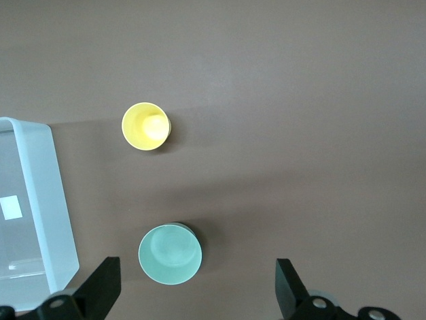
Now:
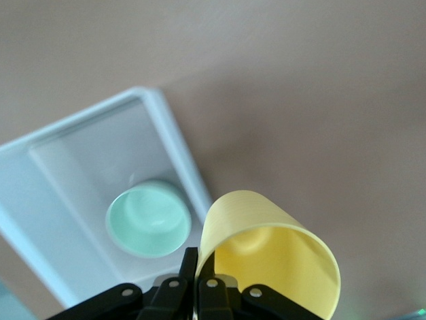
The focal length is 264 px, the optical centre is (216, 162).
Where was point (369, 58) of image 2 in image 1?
[197, 142]
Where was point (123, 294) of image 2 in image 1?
on the gripper
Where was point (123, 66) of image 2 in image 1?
[29, 105]
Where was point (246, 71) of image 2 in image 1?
[111, 130]
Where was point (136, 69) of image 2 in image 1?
[37, 109]
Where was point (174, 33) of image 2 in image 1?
[68, 94]
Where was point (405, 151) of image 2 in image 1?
[222, 217]
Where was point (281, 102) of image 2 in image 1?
[133, 157]
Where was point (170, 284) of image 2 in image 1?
on the gripper
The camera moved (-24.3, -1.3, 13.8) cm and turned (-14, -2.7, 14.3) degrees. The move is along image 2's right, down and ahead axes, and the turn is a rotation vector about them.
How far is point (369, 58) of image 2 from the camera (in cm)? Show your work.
Match in image 1: (197, 142)
Lens distortion: small
With the camera's turn undone = (197, 142) rotated by (14, 2.7, -14.3) degrees = (196, 79)
Parallax in x = 196 − 369 = -173 px
Pixels from centre = 196 − 216 = -20 px
Depth = (focal length × move right − pixels from centre × move ahead) ÷ parallax = (264 × (-24.3) − (-20) × 13.8) ÷ (-173) = (-6415.2 − (-276)) ÷ (-173) = -6139.2 ÷ (-173) = 35.5 cm
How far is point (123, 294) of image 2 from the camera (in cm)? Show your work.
Match in image 1: it moves with the camera, so can't triangulate
Estimated depth ≈ 10.7 cm
